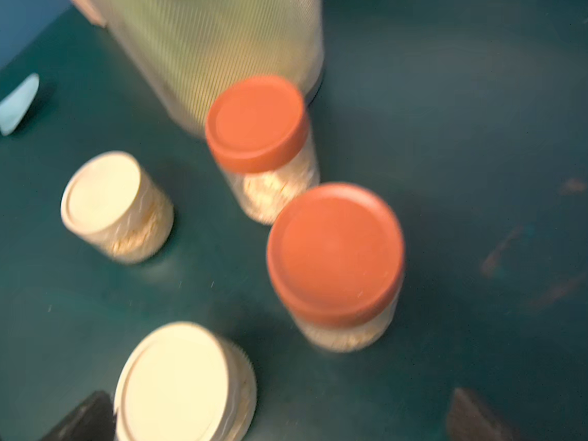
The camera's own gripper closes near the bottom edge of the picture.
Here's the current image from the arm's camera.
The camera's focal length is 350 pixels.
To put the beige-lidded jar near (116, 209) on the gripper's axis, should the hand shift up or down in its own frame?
Down
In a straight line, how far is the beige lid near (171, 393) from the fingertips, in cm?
15.6 centimeters
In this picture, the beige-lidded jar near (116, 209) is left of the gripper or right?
Left
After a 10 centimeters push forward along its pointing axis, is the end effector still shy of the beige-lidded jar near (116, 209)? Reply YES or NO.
YES
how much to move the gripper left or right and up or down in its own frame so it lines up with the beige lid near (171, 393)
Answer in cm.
Left by 6.7 centimeters, down by 10.9 centimeters
